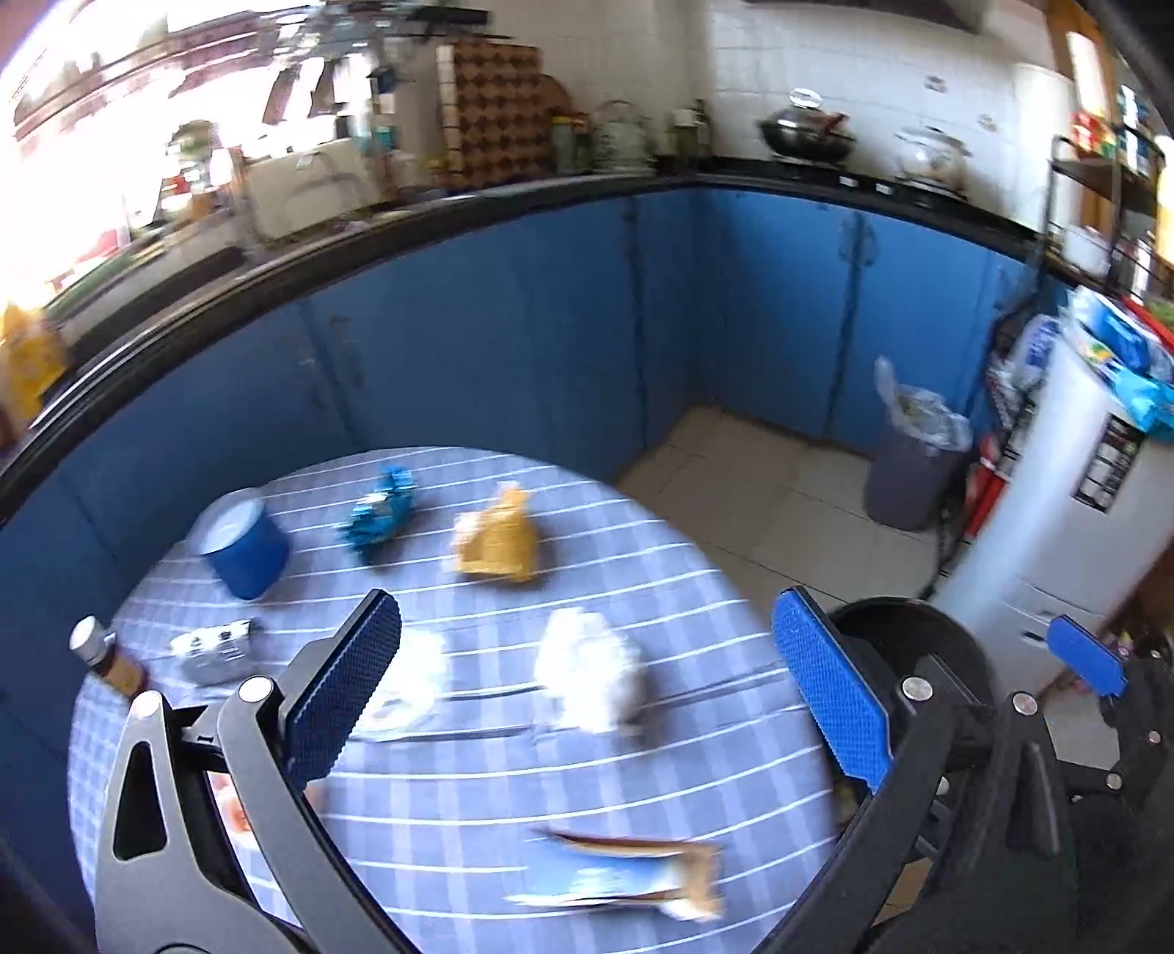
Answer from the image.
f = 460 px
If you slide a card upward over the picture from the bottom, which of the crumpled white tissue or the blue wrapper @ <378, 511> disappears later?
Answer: The blue wrapper
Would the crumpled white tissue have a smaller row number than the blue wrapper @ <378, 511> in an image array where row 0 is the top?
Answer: No
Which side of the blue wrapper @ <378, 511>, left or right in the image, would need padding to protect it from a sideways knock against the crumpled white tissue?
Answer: Right
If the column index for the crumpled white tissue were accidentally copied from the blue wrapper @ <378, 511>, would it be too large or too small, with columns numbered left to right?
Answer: Too small
